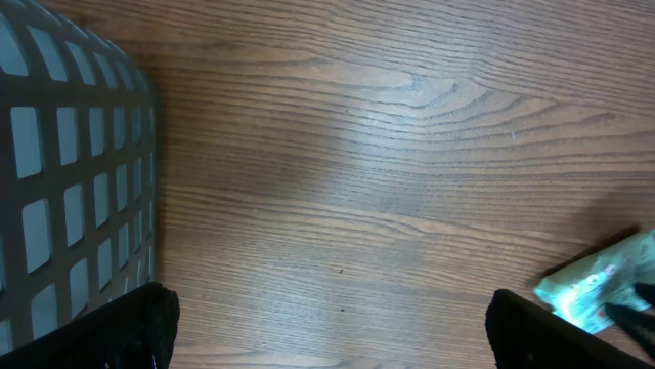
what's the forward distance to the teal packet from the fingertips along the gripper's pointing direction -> 6.4 inches.
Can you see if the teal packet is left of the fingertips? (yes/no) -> No.
